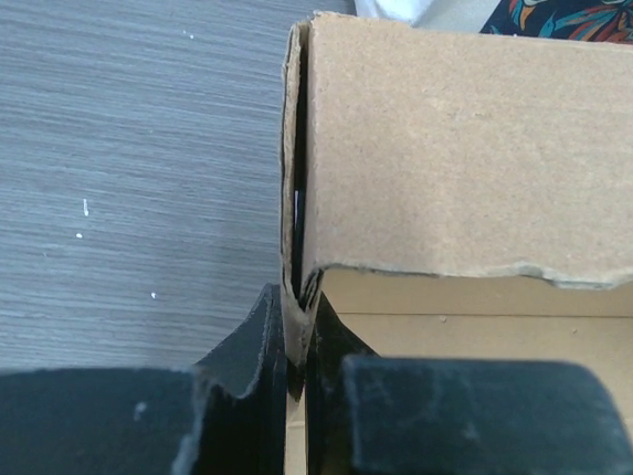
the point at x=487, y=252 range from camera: 8.3 cm.
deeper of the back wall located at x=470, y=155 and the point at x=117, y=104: The point at x=117, y=104.
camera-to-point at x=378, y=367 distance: 3.4 cm.
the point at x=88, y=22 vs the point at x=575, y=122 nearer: The point at x=575, y=122.
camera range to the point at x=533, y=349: 25.3 cm.
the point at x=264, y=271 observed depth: 25.5 cm.
